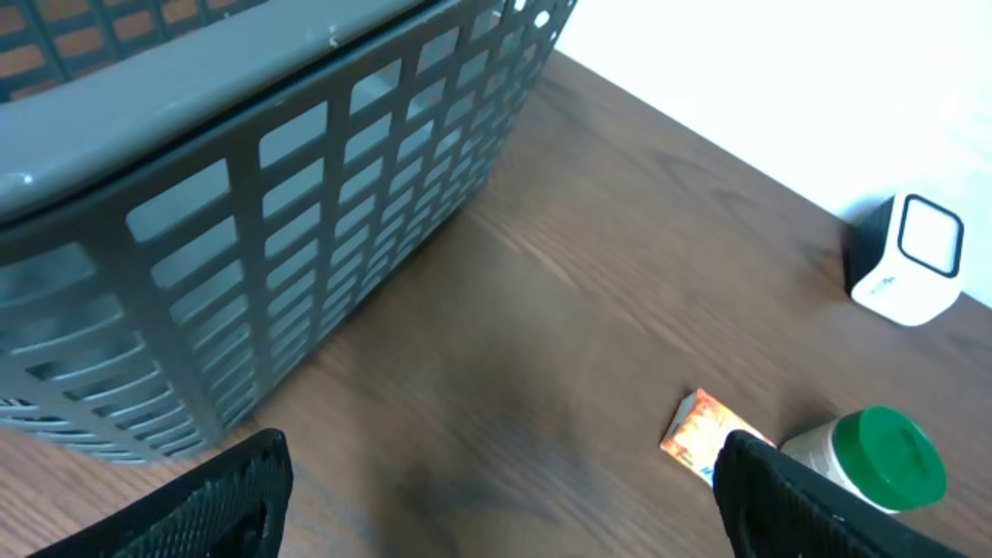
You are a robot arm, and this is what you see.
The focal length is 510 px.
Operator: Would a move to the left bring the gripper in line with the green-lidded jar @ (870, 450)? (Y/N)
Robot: N.
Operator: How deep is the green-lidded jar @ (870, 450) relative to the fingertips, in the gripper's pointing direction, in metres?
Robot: 0.176 metres ahead.
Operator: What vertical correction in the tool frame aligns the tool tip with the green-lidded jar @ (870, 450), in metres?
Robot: It's 0.174 metres down.
